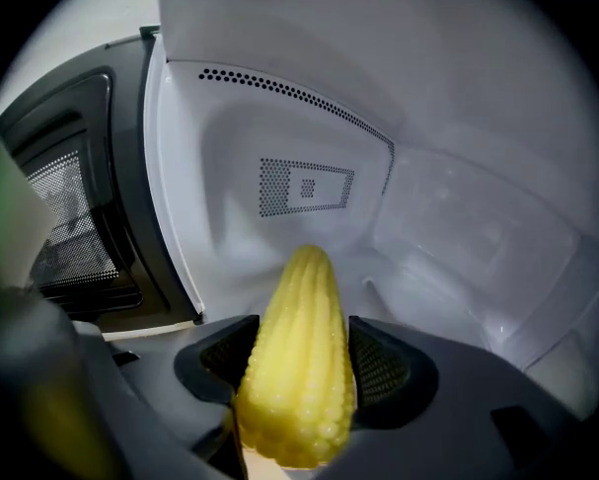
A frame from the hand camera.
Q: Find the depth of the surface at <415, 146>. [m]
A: ~0.159 m.
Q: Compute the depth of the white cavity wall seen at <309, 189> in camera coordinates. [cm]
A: ~15.7 cm.
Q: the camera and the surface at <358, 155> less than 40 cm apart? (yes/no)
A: Yes.
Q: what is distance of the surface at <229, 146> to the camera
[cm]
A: ~8.2 cm.
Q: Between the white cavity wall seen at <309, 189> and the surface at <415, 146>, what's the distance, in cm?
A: ~17.2 cm.
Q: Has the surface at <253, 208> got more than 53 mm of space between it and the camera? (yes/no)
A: Yes.
